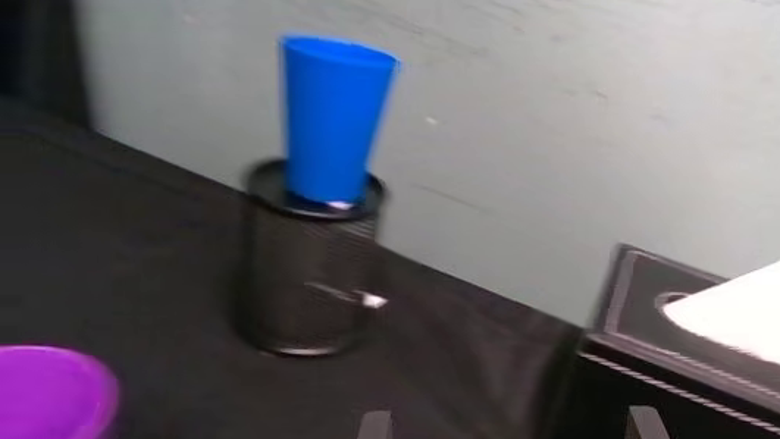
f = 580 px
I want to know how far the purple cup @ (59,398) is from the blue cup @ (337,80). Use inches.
7.1
